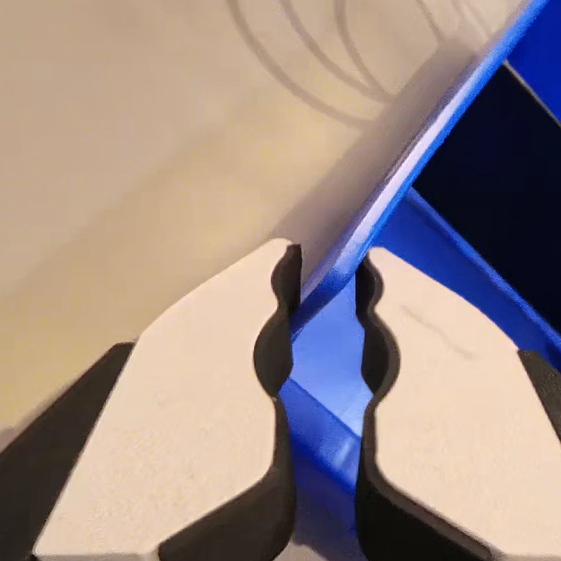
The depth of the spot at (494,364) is 8.8 cm.
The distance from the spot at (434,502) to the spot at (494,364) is 2.9 cm.
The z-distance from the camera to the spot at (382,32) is 30.1 cm.
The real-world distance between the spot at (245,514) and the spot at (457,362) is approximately 4.1 cm.
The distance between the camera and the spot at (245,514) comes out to 6.9 cm.
